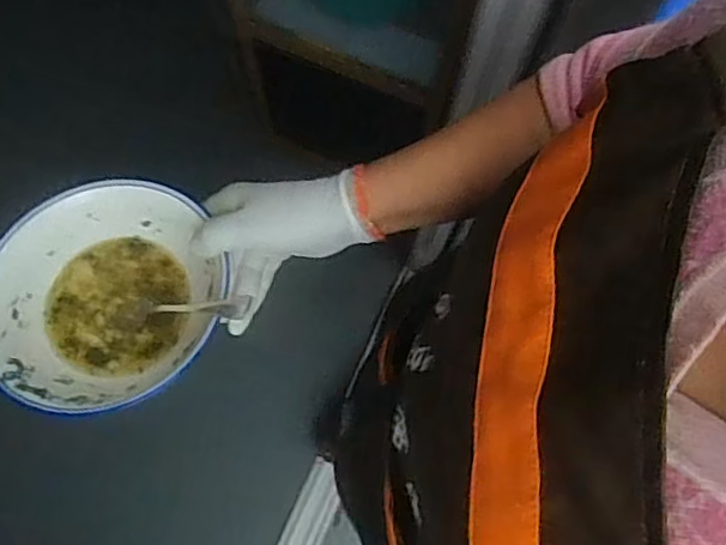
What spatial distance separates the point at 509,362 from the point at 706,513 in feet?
0.301

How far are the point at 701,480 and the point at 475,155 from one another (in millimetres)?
284

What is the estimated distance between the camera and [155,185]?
0.538 meters

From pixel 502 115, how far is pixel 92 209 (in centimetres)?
33.1

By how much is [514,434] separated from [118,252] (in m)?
0.402

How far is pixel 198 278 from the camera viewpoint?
574 millimetres

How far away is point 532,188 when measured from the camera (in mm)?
308

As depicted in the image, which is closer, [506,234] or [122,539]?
[506,234]

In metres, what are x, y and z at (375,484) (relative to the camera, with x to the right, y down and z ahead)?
(0.020, 0.333, 1.140)

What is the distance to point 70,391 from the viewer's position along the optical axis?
1.716 feet

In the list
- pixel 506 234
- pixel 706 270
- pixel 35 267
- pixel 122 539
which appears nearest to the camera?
pixel 706 270

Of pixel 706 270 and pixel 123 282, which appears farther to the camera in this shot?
pixel 123 282

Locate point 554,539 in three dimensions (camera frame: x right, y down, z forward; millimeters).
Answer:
(71, 98, 265)

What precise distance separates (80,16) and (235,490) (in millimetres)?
1652

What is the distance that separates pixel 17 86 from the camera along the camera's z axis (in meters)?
2.357

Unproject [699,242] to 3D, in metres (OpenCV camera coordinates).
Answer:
(0.119, -0.012, 0.238)

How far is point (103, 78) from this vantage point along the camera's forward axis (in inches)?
95.73

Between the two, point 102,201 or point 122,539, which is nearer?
point 102,201

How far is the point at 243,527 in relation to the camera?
2127mm

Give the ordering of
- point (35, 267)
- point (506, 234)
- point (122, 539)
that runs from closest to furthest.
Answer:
point (506, 234)
point (35, 267)
point (122, 539)

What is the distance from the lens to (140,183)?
539 mm

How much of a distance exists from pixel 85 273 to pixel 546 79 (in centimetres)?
39.5

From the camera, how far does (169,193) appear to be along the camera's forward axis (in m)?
0.540
